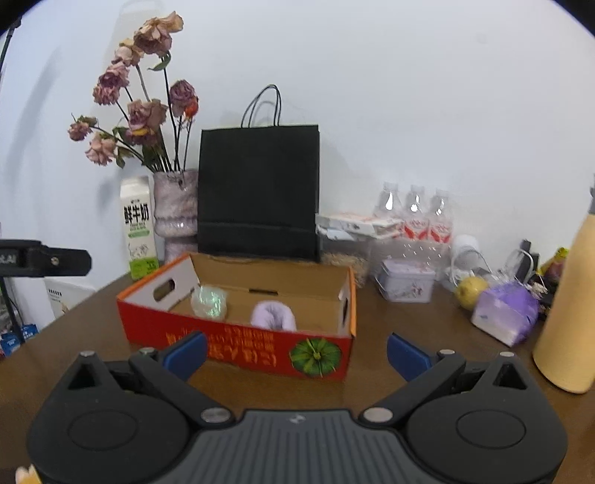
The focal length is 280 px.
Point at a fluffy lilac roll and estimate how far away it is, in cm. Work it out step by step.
Pixel: (273, 317)
Endpoints: (251, 314), (294, 316)
Span in the image = sqrt((294 - 251)^2 + (316 - 314)^2) = 43 px
True span ≈ 5.6 cm
Depth = focal length * true span / span in the image = 280 * 5.6 / 43 = 36.5 cm
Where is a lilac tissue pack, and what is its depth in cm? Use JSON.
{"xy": [504, 317], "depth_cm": 36.4}
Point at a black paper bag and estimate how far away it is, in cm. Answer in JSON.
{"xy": [259, 194], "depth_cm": 51.9}
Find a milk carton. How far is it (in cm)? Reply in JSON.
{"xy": [138, 229], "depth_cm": 53.7}
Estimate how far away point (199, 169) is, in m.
0.521
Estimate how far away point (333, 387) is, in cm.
30.3
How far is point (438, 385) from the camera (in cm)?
6.6
